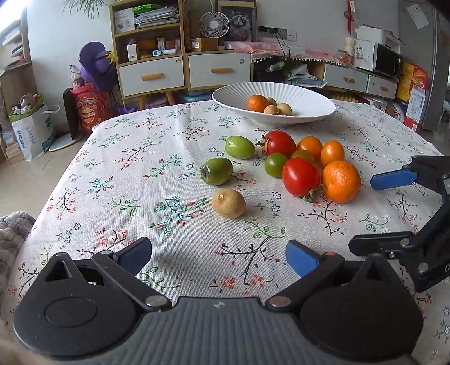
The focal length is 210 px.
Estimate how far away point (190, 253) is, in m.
0.15
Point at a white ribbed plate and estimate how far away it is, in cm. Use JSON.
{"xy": [310, 105], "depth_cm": 32.4}
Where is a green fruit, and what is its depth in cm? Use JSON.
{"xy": [216, 170], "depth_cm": 19.4}
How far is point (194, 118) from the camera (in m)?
0.34
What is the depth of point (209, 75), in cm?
102.4
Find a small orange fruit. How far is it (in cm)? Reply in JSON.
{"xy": [341, 180], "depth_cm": 16.0}
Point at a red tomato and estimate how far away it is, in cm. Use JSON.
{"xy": [300, 175], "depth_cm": 17.3}
